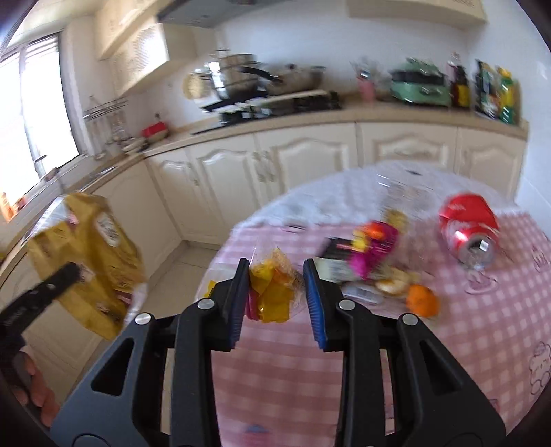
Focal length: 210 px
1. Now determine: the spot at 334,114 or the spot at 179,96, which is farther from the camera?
The spot at 179,96.
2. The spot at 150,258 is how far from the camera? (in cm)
Approx. 119.7 cm.
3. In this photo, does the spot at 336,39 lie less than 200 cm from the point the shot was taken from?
Yep.
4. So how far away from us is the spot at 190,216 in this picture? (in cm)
Approx. 129.2 cm.
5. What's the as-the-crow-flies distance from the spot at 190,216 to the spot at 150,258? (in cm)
Approx. 39.6 cm.
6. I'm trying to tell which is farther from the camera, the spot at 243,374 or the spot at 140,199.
The spot at 140,199.
